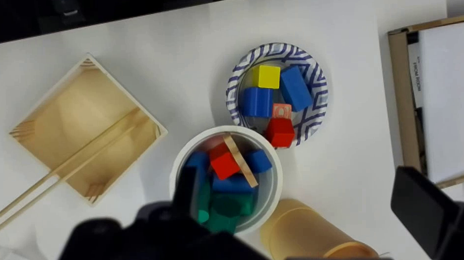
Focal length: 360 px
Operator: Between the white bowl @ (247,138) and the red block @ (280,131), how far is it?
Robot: ~4.6 cm.
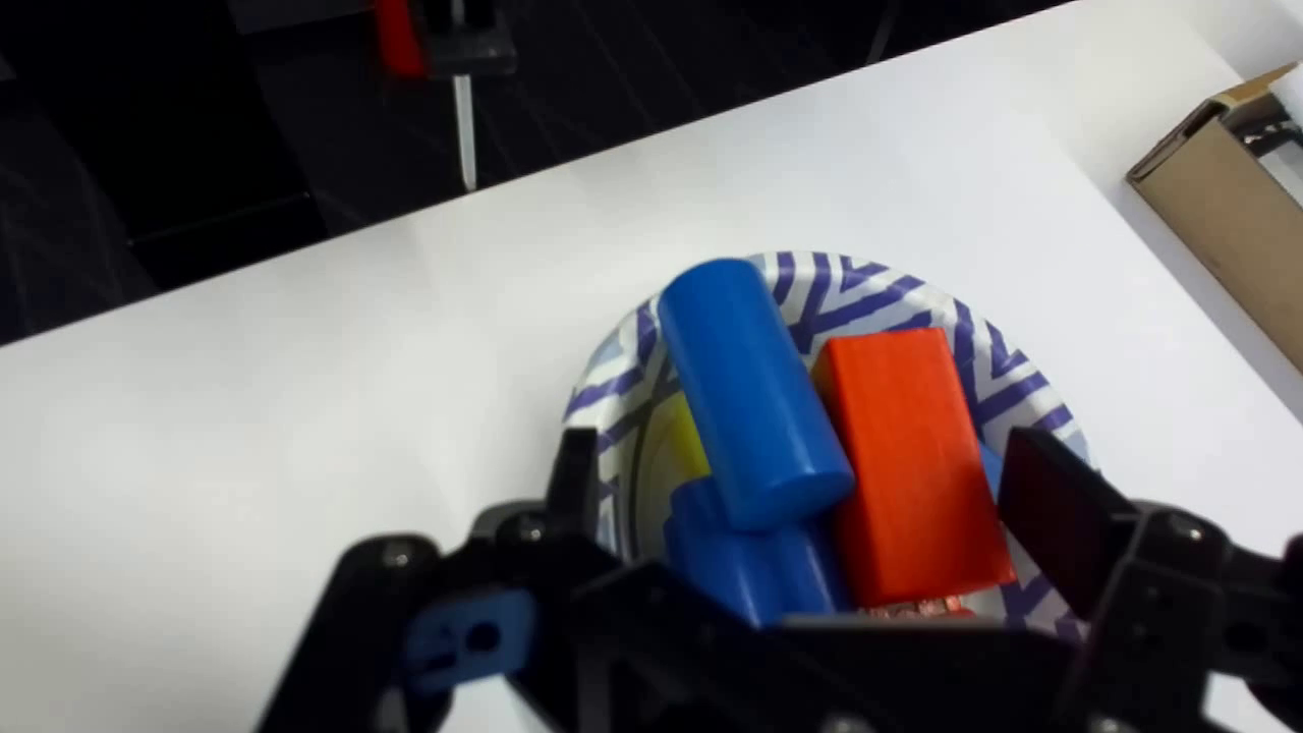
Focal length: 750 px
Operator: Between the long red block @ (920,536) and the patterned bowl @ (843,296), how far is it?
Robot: ~8.6 cm.
